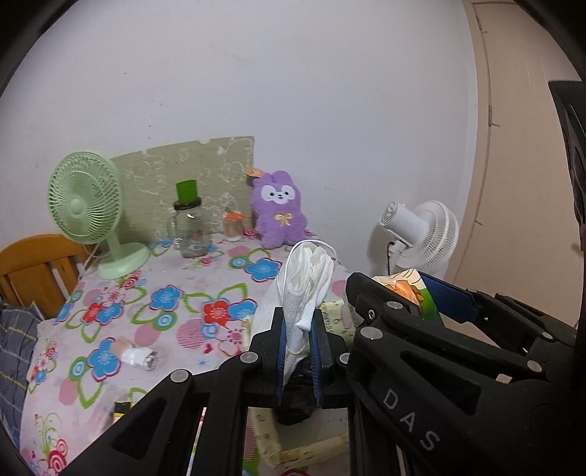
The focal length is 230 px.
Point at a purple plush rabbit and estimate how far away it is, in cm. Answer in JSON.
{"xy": [279, 209], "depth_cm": 55.8}
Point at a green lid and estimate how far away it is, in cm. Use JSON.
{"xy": [187, 192], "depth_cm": 46.0}
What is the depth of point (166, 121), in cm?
45.6
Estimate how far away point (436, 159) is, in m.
0.767
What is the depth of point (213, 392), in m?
0.058
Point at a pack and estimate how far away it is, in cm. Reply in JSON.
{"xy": [413, 289], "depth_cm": 12.3}
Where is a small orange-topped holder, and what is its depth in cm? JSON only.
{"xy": [233, 227], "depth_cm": 58.5}
